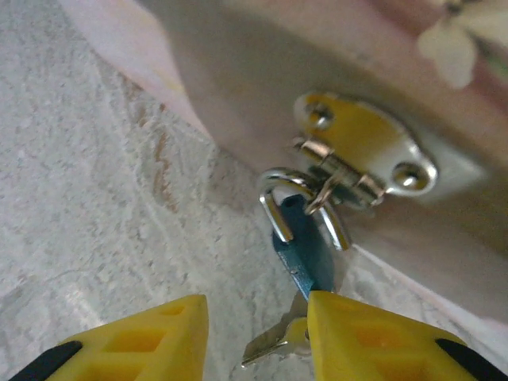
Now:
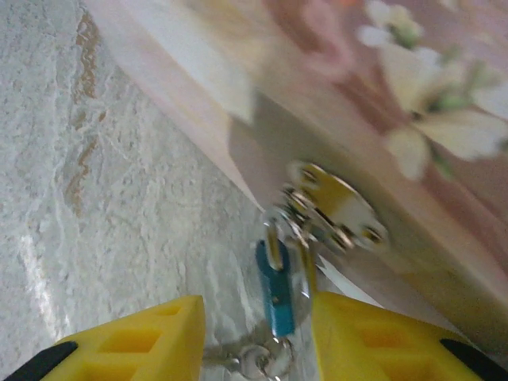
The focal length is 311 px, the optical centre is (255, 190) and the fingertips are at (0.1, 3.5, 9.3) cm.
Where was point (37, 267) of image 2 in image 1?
[152, 275]
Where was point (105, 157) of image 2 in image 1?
[180, 146]
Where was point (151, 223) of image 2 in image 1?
[251, 198]
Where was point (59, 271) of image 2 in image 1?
[176, 272]
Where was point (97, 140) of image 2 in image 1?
[166, 131]
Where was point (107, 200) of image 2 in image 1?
[198, 188]
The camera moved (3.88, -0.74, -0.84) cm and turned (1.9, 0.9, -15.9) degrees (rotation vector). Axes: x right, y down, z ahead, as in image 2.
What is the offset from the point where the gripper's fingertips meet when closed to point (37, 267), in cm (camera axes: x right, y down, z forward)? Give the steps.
Match in image 1: (152, 275)
Lens distortion: small
Corrected for the turn = (152, 275) rotated by (-1.9, -0.9, 15.9) degrees = (125, 254)
Parallax in x = 125 − 37 = 88 px
Pixels from centre = 125 − 255 = -130 px
Depth = (focal length × move right − pixels from centre × move ahead) ÷ parallax = (311 × 3.88 − (-130) × (-0.84)) ÷ 88 = (1206.68 − 109.2) ÷ 88 = 1097.48 ÷ 88 = 12.5 cm
Right of the camera = (x − centre x) × depth ÷ focal length = (37 − 255) × 12.5 ÷ 311 = -8.8 cm
Down from the camera = (y − centre y) × depth ÷ focal length = (267 − 190) × 12.5 ÷ 311 = 3.1 cm
From the fingertips = (right, down, depth) − fingertips = (-8.8, 3.1, 12.5) − (0.1, 3.5, 9.3) = (-8.9, -0.4, 3.2) cm
Is that point where the fingertips would close? no
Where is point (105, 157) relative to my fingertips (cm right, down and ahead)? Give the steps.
Match in image 1: (180, 146)
Lens distortion: small
Corrected for the turn = (180, 146) rotated by (-1.9, -0.9, 15.9) degrees = (189, 137)
Parallax in x = 189 − 105 = 84 px
Pixels from centre = 189 − 255 = -66 px
Depth = (focal length × move right − pixels from centre × move ahead) ÷ parallax = (311 × 3.88 − (-66) × (-0.84)) ÷ 84 = (1206.68 − 55.44) ÷ 84 = 1151.24 ÷ 84 = 13.7 cm
Right of the camera = (x − centre x) × depth ÷ focal length = (105 − 255) × 13.7 ÷ 311 = -6.6 cm
Down from the camera = (y − centre y) × depth ÷ focal length = (157 − 190) × 13.7 ÷ 311 = -1.5 cm
From the fingertips = (right, down, depth) − fingertips = (-6.6, -1.5, 13.7) − (0.1, 3.5, 9.3) = (-6.7, -5.0, 4.4) cm
Is that point where the fingertips would close? no
